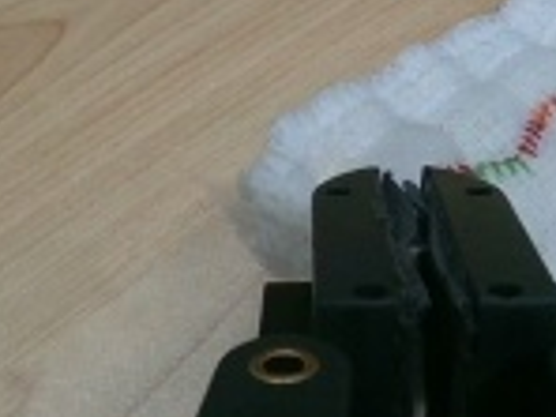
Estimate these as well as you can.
Query: For point <9, 43> and point <306, 403>, which is farther from the camera?
[1] point <9, 43> [2] point <306, 403>
Result: 1
Query: Range to point <400, 77>?
[1] 4.5 centimeters [2] 10.6 centimeters [3] 6.9 centimeters [4] 16.2 centimeters
Result: 4
Query: Point <20, 392> — depth?
[1] 12.7 centimeters [2] 19.9 centimeters
Result: 1
Query: Tell me by how much point <9, 110> is farther from the camera than point <216, 339>.
[1] 2.7 centimeters [2] 4.0 centimeters
Result: 1
Query: Looking at this photo, what's the depth of point <471, 257>?
[1] 21.0 centimeters [2] 8.6 centimeters [3] 13.5 centimeters
Result: 2
